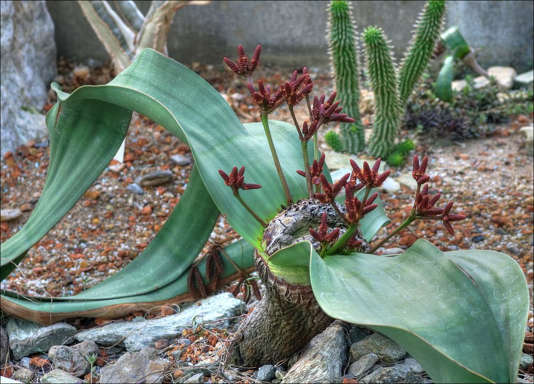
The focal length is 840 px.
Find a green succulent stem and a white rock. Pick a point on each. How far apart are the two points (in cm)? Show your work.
Green succulent stem: at (382, 92), depth ≈ 182.6 cm
White rock: at (165, 324), depth ≈ 119.8 cm
Offset across the image ≈ 56.3 cm
Depth offset = 182.6 - 119.8 = 62.8 cm
Straight-line distance = √(offset across the image² + depth offset²) = √(56.3² + 62.8²) = 84.3 cm
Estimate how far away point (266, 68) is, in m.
2.443
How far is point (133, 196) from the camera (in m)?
1.693
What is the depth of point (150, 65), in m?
1.051
